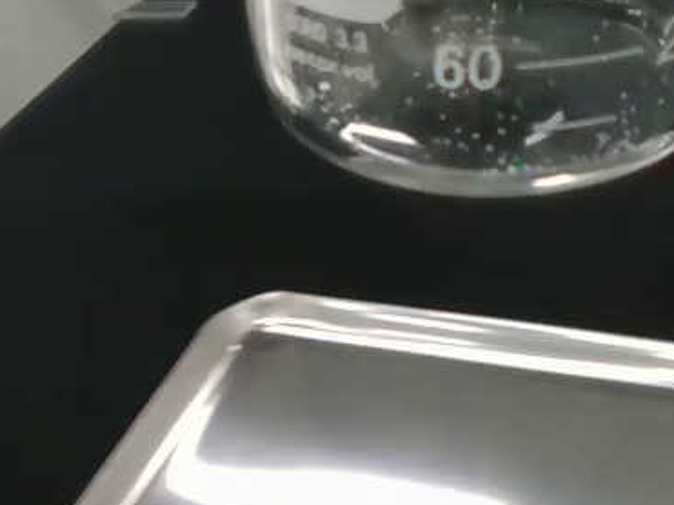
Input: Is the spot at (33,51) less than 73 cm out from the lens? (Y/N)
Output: N
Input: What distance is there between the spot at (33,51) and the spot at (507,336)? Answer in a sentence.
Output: It's about 98.7 cm.
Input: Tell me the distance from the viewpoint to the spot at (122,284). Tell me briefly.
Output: Roughly 42.2 cm from the viewpoint.
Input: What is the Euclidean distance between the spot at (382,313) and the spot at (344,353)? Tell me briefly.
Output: About 1.5 cm, straight-line.
